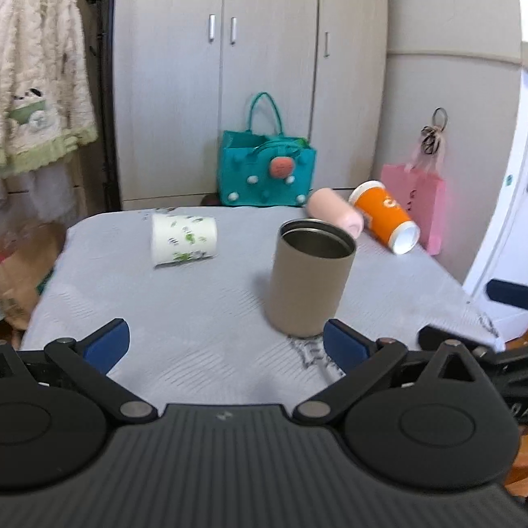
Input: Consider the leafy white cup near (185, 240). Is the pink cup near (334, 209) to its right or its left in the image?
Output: right
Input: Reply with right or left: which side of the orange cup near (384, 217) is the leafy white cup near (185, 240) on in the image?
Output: left
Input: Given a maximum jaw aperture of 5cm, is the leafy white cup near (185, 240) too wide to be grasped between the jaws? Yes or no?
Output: Yes
